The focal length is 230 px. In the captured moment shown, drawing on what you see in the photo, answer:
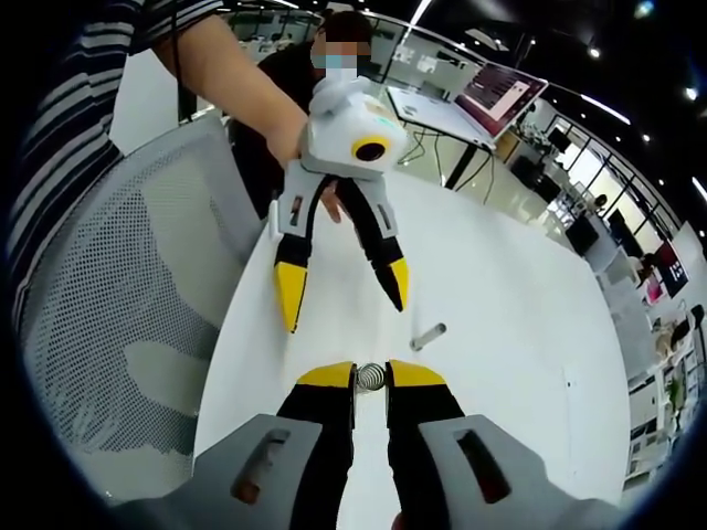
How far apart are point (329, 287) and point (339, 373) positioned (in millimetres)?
190

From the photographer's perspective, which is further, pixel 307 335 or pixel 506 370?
pixel 506 370

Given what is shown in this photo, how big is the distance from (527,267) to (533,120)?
18.237 ft

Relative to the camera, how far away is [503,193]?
305.5 centimetres

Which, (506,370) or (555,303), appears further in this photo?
(555,303)

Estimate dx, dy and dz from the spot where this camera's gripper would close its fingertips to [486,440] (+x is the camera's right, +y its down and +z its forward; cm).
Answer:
(2.9, -1.4, -8.3)

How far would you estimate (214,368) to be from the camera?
0.600ft

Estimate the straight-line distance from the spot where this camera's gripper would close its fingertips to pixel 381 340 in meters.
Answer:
0.14

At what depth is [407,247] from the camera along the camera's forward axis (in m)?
0.37

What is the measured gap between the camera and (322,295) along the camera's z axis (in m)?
0.27

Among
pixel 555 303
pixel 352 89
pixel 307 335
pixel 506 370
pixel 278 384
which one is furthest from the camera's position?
pixel 555 303

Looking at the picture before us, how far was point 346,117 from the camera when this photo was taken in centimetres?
14.1

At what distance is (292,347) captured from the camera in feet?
0.74

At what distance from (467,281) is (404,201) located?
199 millimetres

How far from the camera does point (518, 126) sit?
12.290 ft

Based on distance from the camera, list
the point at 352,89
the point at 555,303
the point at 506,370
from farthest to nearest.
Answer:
the point at 555,303, the point at 506,370, the point at 352,89

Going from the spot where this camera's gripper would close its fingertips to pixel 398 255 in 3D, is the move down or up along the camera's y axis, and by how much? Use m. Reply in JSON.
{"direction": "up", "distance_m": 0.068}

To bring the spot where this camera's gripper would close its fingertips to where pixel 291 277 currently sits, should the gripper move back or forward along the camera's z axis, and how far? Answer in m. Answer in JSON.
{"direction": "forward", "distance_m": 0.029}

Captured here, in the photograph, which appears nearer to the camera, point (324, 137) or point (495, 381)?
point (324, 137)

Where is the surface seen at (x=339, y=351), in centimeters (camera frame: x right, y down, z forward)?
(-2.5, 9.6, 23.7)

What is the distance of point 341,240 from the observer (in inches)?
13.30

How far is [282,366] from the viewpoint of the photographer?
209mm

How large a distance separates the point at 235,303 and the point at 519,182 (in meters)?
5.40

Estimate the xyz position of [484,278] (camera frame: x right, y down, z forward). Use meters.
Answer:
(0.219, 0.031, 0.383)

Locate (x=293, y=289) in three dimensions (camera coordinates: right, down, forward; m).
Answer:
(-0.047, 0.019, 0.154)

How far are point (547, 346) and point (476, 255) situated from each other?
9.45 inches

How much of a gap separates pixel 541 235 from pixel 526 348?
0.51m
